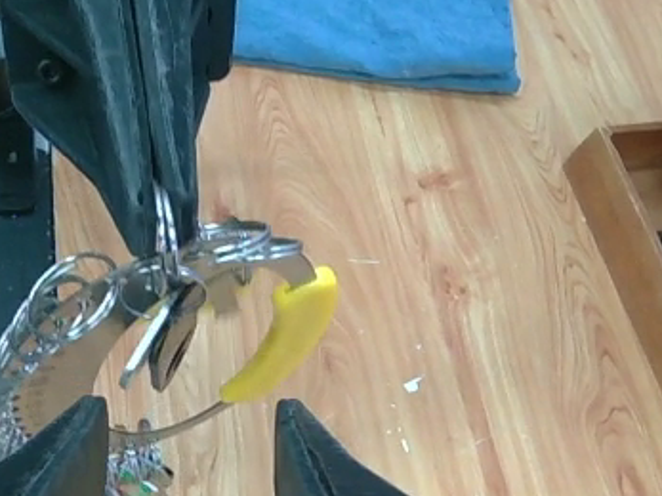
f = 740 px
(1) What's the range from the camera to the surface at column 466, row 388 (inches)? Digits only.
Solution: 19.9
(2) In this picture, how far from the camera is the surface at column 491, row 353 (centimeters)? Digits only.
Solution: 52.4
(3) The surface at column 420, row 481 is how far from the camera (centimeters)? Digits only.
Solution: 46.4
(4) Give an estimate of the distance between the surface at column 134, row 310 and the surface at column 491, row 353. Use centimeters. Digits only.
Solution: 41.1
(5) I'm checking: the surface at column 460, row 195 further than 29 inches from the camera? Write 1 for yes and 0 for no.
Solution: 0
